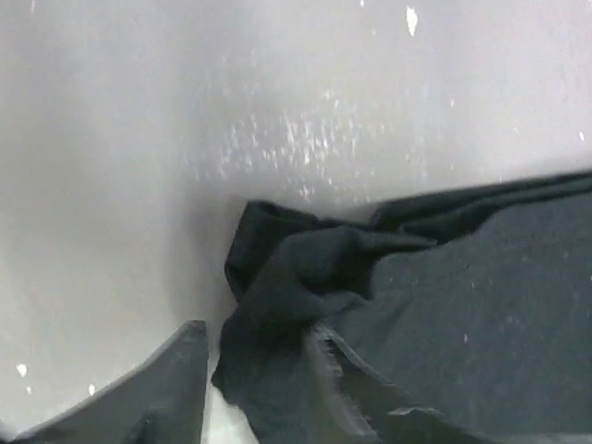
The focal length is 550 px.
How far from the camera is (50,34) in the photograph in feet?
0.450

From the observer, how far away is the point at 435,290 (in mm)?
185

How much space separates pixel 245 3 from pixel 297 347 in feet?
0.334

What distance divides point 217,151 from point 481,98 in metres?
0.088

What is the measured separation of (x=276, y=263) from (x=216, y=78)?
56 millimetres

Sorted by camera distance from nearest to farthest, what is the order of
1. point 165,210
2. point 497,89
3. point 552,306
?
point 165,210
point 497,89
point 552,306

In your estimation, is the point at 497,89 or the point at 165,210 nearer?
the point at 165,210

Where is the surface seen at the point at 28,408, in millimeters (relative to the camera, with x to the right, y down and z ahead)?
(-81, 56, 154)

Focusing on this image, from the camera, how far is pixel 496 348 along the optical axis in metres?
0.200

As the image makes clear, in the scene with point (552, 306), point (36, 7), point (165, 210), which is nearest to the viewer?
point (36, 7)

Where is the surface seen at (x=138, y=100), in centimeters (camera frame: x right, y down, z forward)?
(-4.3, -3.3, 14.8)

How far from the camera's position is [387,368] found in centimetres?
18.5

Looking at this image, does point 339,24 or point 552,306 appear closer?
point 339,24

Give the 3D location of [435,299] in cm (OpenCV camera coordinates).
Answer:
(4.7, 2.7, 18.6)

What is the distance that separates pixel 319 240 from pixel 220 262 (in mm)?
31

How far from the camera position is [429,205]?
7.25 inches

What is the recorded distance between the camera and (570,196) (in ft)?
0.655

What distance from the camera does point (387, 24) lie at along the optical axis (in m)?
0.168

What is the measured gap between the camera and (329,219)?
17.4 cm

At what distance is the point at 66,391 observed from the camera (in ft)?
0.515

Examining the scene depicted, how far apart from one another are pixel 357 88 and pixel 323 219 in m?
0.041

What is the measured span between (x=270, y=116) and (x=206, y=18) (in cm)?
3.2

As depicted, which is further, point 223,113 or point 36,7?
point 223,113
